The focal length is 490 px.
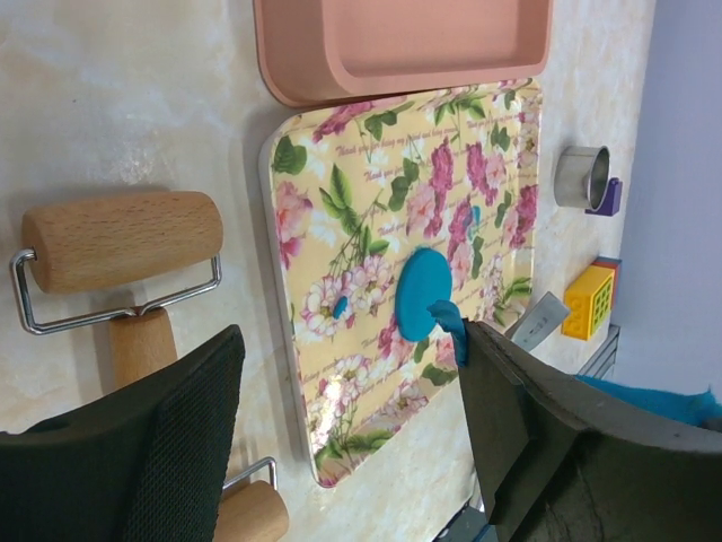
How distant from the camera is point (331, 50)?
0.639 feet

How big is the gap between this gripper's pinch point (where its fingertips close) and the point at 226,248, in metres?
0.097

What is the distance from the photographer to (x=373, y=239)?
292 millimetres

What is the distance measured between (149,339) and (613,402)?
0.508 feet

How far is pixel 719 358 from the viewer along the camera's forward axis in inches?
31.58

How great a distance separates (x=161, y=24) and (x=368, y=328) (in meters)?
0.195

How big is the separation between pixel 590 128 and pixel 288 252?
0.472 m

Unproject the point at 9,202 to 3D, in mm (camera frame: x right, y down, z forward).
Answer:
(-112, -22, 153)

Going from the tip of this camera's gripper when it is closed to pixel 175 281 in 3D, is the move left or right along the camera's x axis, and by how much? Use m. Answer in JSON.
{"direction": "left", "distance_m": 0.076}

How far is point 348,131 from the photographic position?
0.259 metres

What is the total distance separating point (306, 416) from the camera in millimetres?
259

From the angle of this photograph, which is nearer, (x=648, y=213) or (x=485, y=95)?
(x=485, y=95)

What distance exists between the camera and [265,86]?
0.716ft

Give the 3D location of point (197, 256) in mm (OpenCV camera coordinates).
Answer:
(-61, -5, 181)

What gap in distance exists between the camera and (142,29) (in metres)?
0.174

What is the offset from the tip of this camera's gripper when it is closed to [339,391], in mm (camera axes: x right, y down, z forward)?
(-12, 53, 146)

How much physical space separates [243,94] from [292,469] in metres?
0.204

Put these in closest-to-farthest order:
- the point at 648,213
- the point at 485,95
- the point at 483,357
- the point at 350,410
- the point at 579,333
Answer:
the point at 483,357
the point at 350,410
the point at 485,95
the point at 579,333
the point at 648,213

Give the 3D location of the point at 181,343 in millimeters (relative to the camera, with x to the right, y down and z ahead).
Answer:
(-78, 32, 211)

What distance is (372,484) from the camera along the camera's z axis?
13.89 inches

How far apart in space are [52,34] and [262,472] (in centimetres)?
21.9

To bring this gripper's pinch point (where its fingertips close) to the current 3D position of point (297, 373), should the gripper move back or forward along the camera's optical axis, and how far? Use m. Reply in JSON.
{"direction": "forward", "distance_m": 0.100}

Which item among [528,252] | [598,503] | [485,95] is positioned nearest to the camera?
[598,503]

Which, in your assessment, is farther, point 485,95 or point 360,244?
point 485,95

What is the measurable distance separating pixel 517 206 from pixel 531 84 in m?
0.105

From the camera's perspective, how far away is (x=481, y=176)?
37.8cm

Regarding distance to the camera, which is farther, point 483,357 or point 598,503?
point 483,357
